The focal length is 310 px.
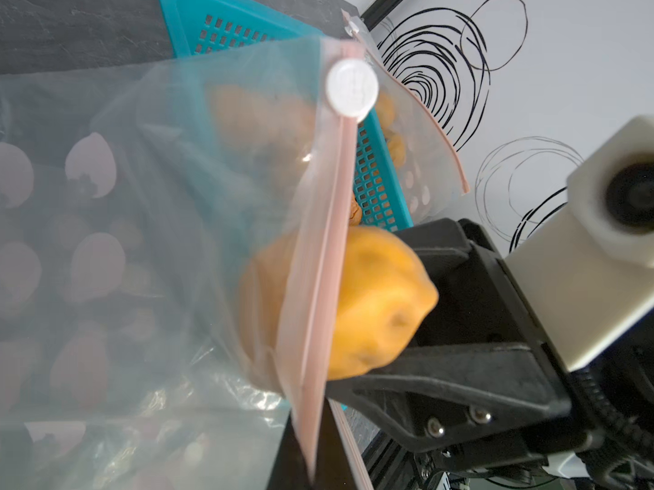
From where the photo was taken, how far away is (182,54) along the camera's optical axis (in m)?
0.213

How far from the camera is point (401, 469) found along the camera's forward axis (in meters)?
0.429

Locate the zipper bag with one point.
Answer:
[63,249]

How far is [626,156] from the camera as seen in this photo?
98 millimetres

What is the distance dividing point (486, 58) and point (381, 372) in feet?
2.406

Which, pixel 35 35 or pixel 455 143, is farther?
pixel 455 143

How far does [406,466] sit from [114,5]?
0.627 m

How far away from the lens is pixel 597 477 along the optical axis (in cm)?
12.9

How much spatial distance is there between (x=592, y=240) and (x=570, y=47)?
2.114 ft

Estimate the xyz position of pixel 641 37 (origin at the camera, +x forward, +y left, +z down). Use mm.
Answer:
(513, -496, -309)

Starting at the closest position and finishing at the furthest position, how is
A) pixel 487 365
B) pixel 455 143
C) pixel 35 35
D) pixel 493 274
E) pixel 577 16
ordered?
pixel 487 365 → pixel 493 274 → pixel 35 35 → pixel 577 16 → pixel 455 143

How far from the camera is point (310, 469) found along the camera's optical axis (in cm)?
6.5

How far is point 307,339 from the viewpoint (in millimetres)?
78

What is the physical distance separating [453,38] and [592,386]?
73.3 centimetres

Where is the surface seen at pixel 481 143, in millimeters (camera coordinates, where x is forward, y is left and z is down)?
(674, -329, -203)

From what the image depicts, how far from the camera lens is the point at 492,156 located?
666 millimetres

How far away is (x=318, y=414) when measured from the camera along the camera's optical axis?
0.242 feet

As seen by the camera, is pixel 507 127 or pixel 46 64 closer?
pixel 46 64
